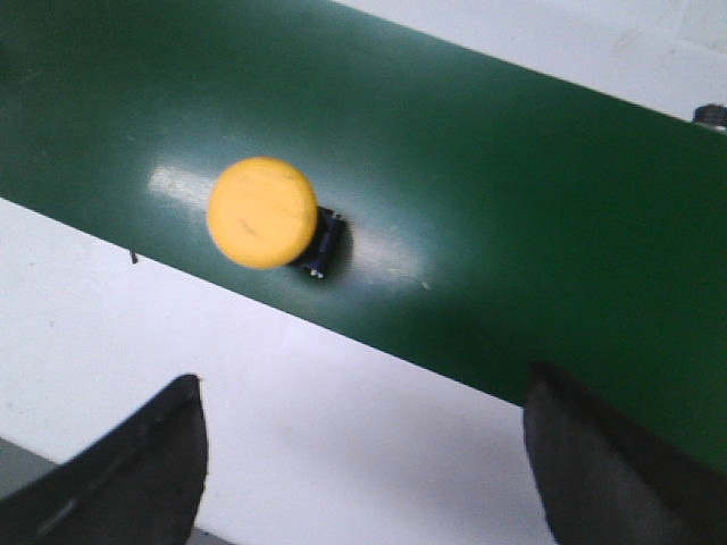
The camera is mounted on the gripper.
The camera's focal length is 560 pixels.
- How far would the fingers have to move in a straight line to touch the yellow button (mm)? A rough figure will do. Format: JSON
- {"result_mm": 93}
